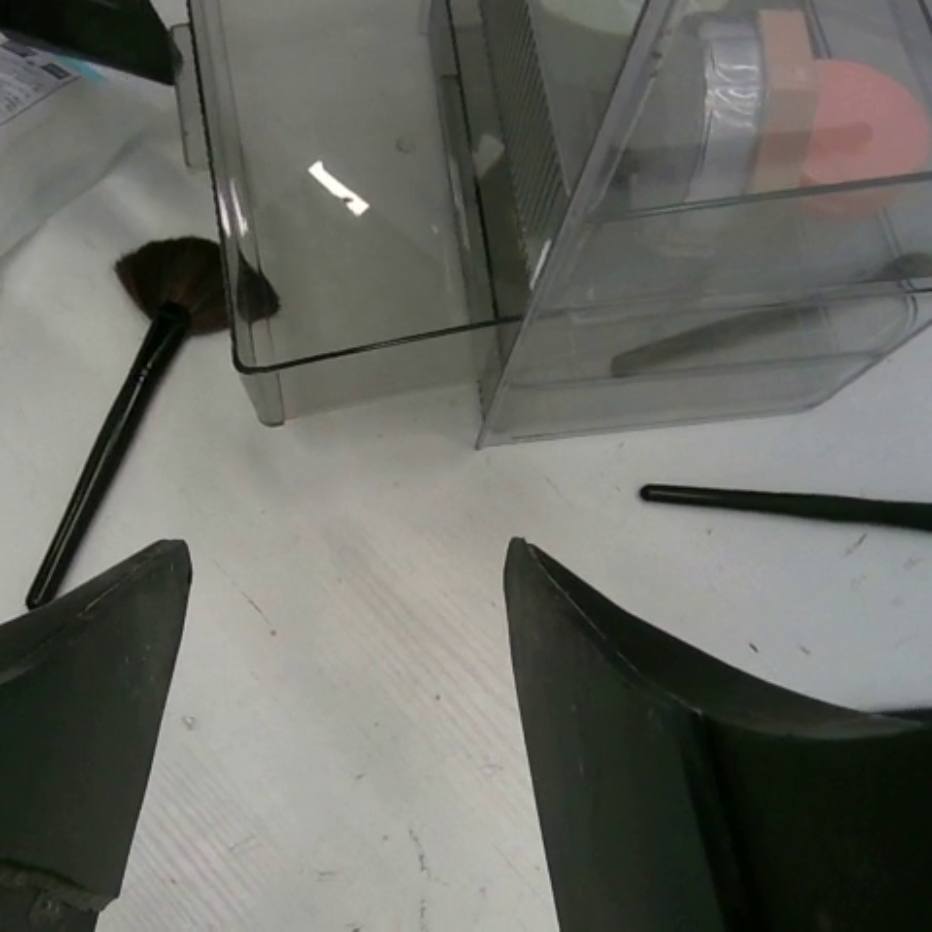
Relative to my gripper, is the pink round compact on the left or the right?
Right
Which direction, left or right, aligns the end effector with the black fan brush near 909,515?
Right
